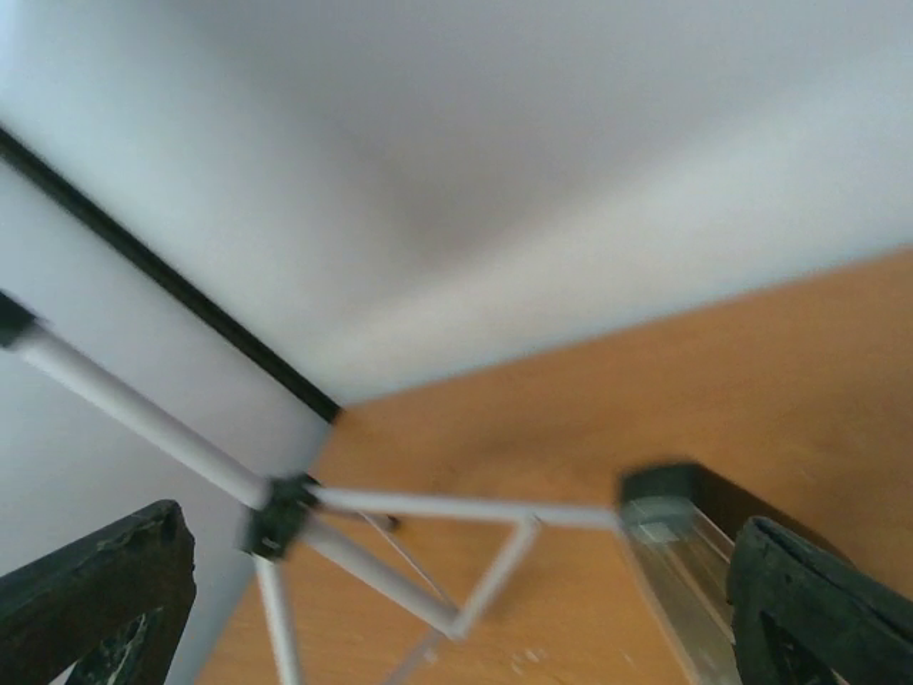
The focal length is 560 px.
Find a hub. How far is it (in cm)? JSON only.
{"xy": [274, 518], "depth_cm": 35.7}
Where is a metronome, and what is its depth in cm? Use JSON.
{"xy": [685, 543], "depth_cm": 22.9}
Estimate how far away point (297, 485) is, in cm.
36.5
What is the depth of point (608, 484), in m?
0.515
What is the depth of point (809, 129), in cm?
44.1
